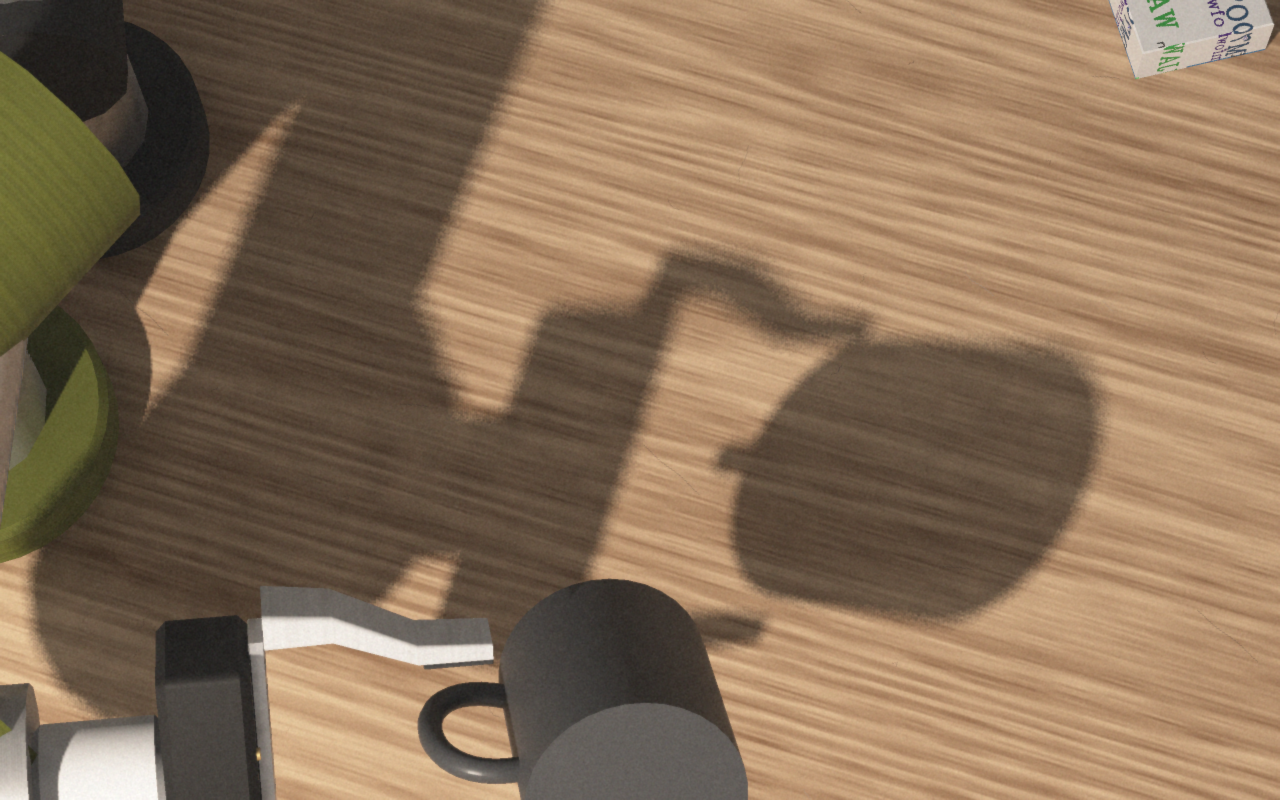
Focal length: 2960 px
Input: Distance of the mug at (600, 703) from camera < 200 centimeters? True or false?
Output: True.
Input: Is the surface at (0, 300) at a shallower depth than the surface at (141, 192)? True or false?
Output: True.
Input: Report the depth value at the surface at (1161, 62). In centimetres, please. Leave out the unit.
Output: 149
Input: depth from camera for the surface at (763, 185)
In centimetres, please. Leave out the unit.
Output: 148
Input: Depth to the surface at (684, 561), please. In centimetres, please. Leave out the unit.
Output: 141
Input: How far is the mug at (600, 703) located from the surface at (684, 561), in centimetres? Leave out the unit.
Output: 29
